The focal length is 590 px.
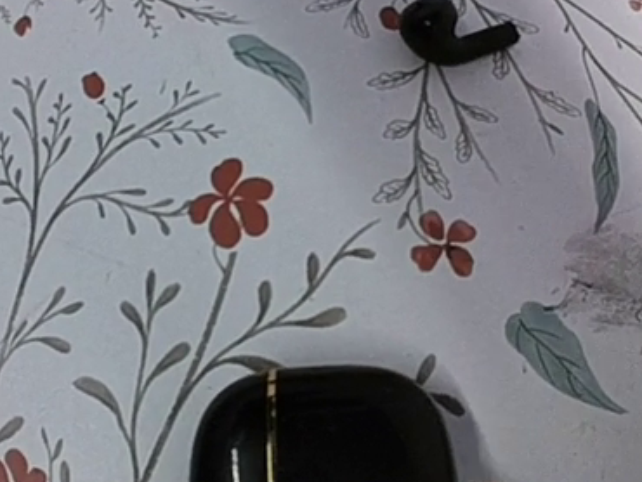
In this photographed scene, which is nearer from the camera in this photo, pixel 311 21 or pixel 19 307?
pixel 19 307

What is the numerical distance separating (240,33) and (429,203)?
2.55 inches

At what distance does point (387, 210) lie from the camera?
0.13m

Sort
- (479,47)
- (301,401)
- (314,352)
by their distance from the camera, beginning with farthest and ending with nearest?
(479,47) → (314,352) → (301,401)

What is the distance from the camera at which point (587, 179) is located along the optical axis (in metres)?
0.13

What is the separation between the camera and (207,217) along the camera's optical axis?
0.12 m

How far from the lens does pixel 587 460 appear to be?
0.348ft

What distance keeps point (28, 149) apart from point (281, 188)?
0.211 ft

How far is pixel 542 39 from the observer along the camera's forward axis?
143 mm

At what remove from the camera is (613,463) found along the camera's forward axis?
0.11 metres

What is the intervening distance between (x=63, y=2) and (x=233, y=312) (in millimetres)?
105

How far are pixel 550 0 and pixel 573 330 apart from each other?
0.302 feet

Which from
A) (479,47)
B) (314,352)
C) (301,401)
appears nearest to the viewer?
(301,401)

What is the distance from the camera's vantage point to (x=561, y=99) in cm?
13.6

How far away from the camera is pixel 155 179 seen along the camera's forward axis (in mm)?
129

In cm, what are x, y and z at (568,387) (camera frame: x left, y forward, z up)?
(-5.0, 11.1, -3.0)

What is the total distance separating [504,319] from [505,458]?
2.8 centimetres

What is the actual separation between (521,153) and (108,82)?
102 millimetres

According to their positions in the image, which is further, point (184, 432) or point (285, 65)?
point (285, 65)

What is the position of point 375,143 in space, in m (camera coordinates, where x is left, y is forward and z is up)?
(-0.012, 0.131, 0.022)

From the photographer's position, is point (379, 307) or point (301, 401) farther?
point (379, 307)

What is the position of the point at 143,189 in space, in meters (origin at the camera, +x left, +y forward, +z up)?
(0.040, 0.128, 0.011)

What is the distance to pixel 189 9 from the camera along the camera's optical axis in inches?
5.77
